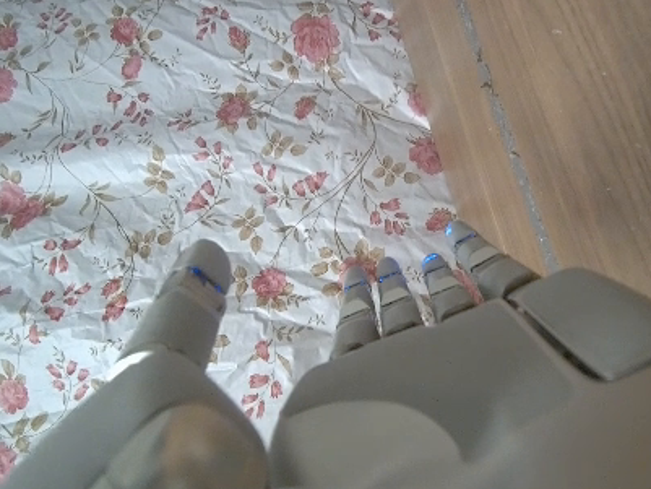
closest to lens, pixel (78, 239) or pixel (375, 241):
pixel (375, 241)
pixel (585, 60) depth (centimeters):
16
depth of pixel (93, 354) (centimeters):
57
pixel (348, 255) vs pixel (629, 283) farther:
pixel (348, 255)
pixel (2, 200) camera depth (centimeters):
69
